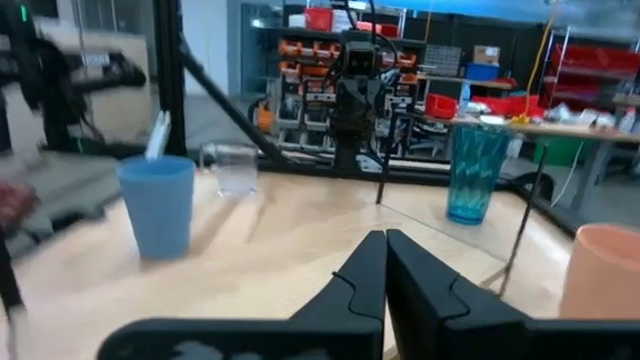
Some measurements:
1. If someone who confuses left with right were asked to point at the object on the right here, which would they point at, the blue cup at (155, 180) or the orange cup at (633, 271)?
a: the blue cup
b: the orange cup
a
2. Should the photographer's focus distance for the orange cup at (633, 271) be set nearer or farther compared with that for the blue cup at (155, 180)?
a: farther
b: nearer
b
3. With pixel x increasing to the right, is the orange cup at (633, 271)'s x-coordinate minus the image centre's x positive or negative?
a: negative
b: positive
b
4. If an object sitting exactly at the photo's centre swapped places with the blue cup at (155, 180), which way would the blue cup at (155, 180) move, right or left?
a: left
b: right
b
